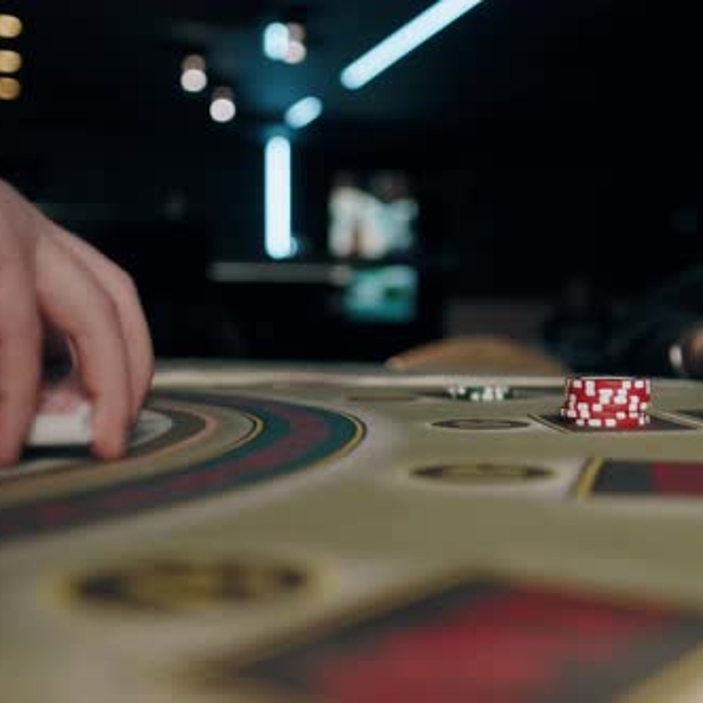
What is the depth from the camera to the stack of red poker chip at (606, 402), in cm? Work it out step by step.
Edges: (562, 403), (651, 402)
Real span parallel to the image plane ≈ 9.5 cm
Span in the image = √((651 − 562)² + (403 − 402)²) = 89 px
Focal length ≈ 1000 px
Distance from the camera = focal length × real span / span in the image = 1000 × 9.5 / 89 = 106.7 cm
